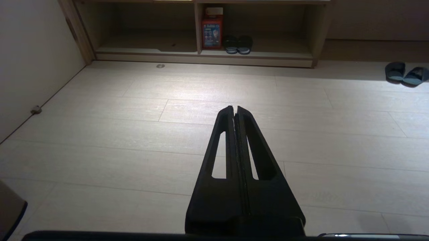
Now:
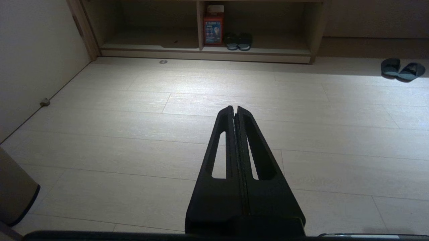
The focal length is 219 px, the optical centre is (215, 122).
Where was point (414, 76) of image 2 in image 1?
[420, 81]
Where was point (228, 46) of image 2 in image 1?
[228, 49]
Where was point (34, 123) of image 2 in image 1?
[24, 132]
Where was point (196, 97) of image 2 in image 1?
[194, 104]
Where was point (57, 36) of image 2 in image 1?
[49, 40]
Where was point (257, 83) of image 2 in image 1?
[257, 88]
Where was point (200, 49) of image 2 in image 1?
[199, 52]
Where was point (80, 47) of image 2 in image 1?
[74, 51]
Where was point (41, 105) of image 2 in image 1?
[31, 113]
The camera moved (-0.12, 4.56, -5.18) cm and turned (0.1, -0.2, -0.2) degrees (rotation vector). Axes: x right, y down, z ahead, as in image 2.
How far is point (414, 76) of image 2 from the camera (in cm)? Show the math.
Match in image 1: (420, 81)
Lens distortion: small
With the camera's turn undone = (420, 81) rotated by (-0.1, 0.2, 0.2) degrees = (422, 82)
Parallax in x = 422 - 414 = 8 px, too small to triangulate
Depth by eye ≈ 139.6 cm
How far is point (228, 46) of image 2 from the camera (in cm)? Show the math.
Match in image 1: (228, 49)
Lens distortion: small
With the camera's turn undone = (228, 49) rotated by (-0.1, 0.2, 0.2) degrees = (229, 49)
Parallax in y = 49 - 46 = 3 px, too small to triangulate
Depth by eye ≈ 158.9 cm
